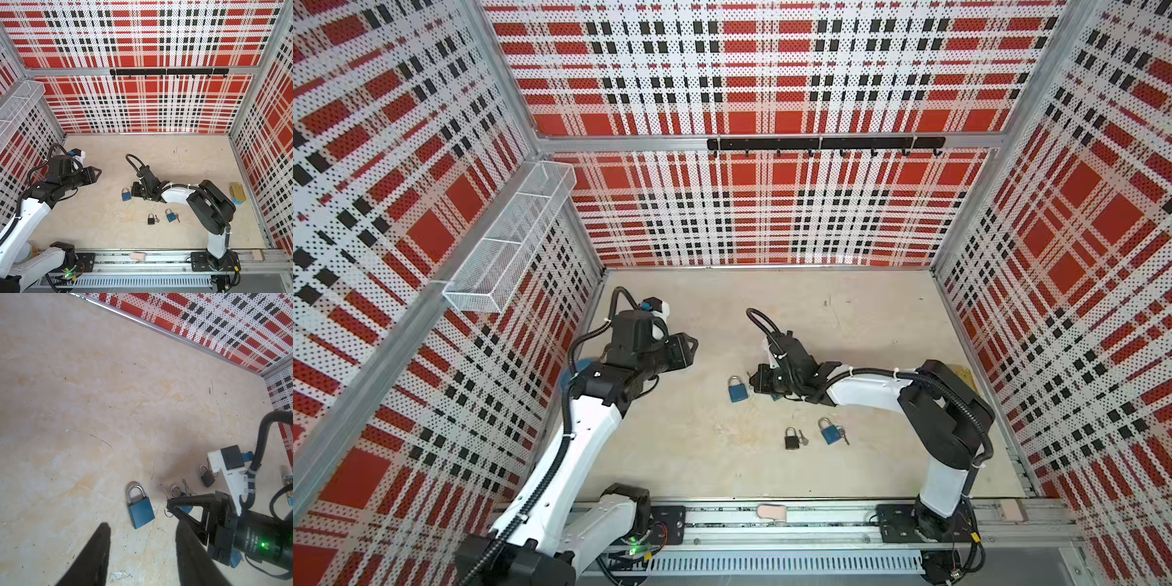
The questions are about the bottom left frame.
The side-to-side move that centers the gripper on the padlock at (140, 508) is 3 millimetres left.
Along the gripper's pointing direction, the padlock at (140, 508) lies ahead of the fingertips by 159 millimetres.
